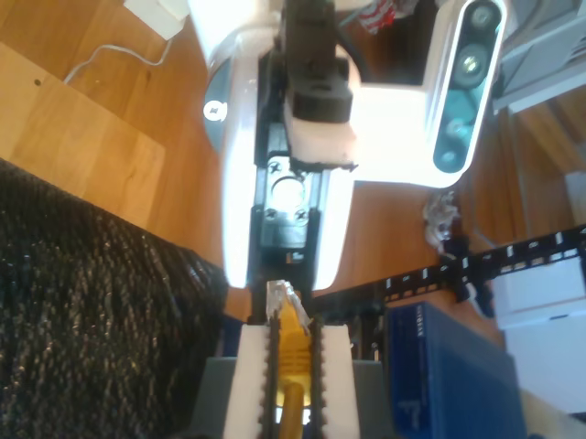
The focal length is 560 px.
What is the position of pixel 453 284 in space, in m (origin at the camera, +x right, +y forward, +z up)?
(0.153, 0.556, -0.067)

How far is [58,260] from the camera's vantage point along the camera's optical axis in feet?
1.668

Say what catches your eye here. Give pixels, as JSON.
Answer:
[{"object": "yellow cable", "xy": [290, 344]}, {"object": "clear plug", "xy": [283, 294]}]

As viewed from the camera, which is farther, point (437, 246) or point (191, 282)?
point (437, 246)

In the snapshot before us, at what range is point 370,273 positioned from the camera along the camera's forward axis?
2.378 meters

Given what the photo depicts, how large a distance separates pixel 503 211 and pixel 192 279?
2734mm

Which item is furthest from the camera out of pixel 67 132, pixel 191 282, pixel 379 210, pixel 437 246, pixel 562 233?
pixel 437 246

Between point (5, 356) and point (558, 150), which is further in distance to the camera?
point (558, 150)

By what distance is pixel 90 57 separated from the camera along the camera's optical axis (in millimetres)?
1831

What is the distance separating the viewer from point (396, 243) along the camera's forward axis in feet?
8.589

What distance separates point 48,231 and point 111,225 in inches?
2.53

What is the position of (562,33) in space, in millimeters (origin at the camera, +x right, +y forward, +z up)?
(1512, 3229, 1059)

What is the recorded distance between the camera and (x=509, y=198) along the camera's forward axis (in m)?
3.187

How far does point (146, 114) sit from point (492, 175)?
1977 millimetres

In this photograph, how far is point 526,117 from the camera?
3.595 meters

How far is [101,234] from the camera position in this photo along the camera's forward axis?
1.798 ft

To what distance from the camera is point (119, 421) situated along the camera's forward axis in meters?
0.517

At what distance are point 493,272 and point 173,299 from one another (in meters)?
0.327
